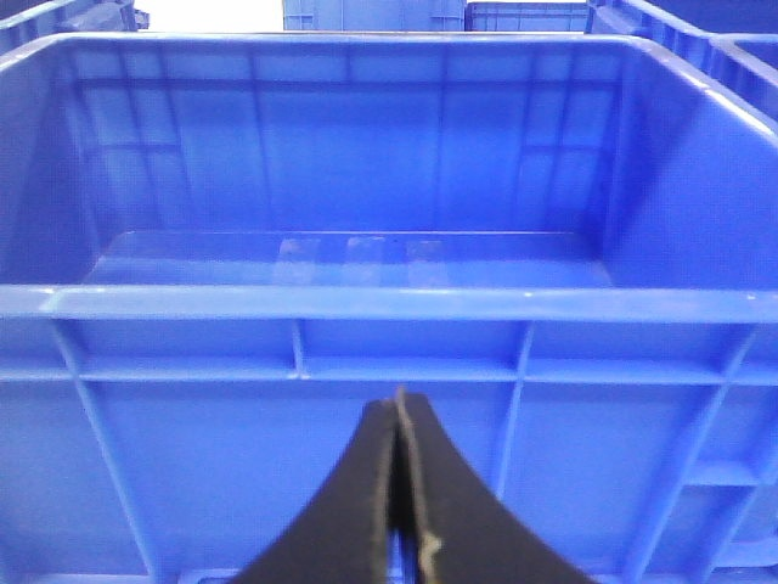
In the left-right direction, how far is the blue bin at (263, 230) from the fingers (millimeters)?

Left 100 mm.

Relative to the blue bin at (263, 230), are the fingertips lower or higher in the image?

Lower.

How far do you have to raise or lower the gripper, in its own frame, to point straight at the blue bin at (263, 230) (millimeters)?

Down 60 mm.

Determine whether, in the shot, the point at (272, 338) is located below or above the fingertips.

Above.

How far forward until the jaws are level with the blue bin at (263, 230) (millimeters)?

Around 363 mm.

